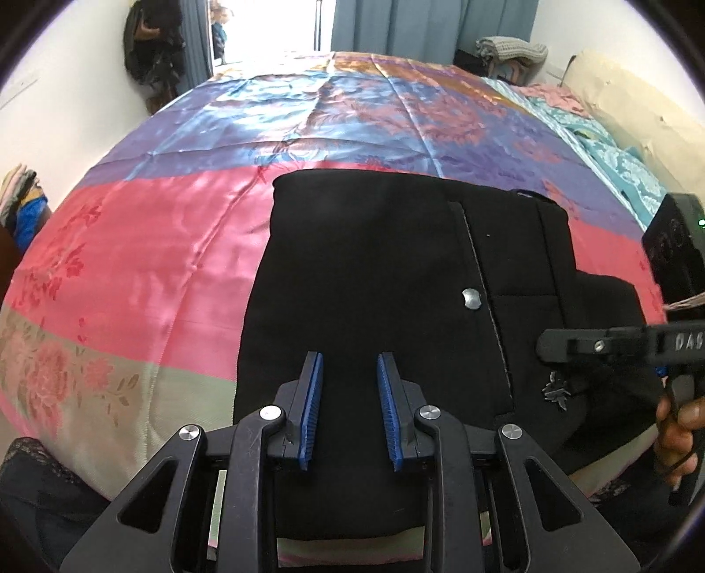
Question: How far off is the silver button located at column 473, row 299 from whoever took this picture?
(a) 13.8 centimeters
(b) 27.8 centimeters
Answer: a

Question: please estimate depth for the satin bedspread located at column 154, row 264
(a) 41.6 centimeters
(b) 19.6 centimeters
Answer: b

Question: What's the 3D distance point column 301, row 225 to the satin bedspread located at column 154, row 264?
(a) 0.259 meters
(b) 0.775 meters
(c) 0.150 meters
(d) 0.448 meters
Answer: c

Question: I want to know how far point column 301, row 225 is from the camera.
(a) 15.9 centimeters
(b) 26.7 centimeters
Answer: a

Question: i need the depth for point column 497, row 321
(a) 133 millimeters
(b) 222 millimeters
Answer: a

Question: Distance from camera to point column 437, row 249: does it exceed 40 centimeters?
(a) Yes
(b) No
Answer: b

